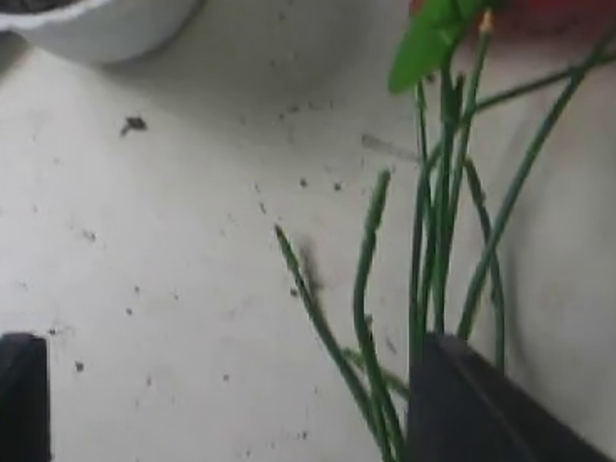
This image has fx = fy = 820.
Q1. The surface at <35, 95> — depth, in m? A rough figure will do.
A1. The surface at <35, 95> sits about 0.37 m away.

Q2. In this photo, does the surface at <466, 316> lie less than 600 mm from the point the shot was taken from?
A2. Yes

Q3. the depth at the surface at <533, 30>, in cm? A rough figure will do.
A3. 34 cm from the camera.

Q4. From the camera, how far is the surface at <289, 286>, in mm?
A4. I'd estimate 326 mm.

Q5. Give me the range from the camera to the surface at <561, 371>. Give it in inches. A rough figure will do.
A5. Roughly 12 in from the viewpoint.

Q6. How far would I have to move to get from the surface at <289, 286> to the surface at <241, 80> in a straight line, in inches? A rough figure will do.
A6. About 4 in apart.

